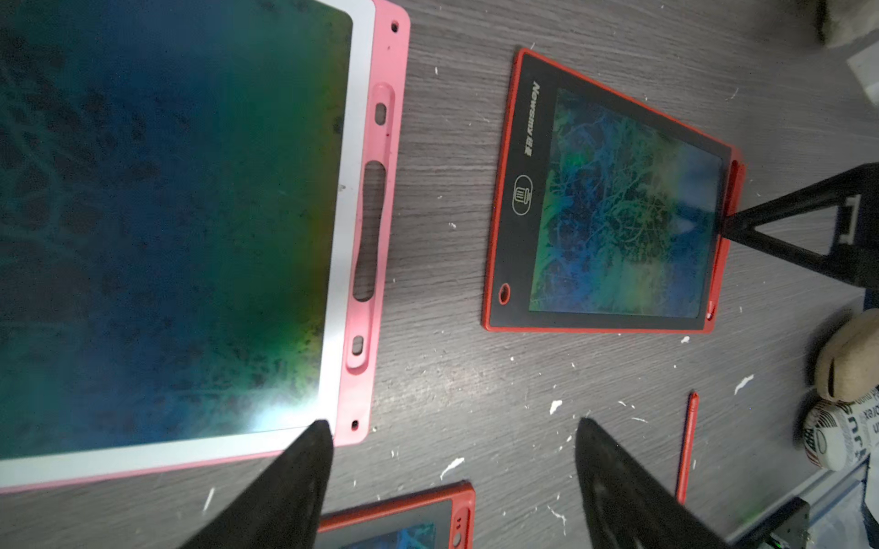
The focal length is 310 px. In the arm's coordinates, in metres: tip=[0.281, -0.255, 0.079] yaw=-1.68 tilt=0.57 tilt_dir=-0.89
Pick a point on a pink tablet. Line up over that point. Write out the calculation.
Pink tablet: pixel (375, 238)
Going straight down, the gripper lands at: (391, 367)
Offset right in the image ≈ -0.008 m
Offset up in the image ≈ 0.060 m
Image right, in the arm's axes = (cos(yaw), sin(yaw)) = (cos(-1.68), sin(-1.68)) = (-0.109, -0.994)
Image up, in the arm's axes = (-sin(yaw), cos(yaw)) = (0.994, -0.109)
Move = offset right × image right + offset up × image up = -0.008 × (-0.109, -0.994) + 0.060 × (0.994, -0.109) = (0.061, 0.001) m
Target = tip + move = (0.281, -0.255) + (0.061, 0.001) = (0.342, -0.254) m
Distance to move = √(0.061² + 0.001²) = 0.061 m
Lined up already (within 0.02 m)? 0.061 ≥ 0.02, so no
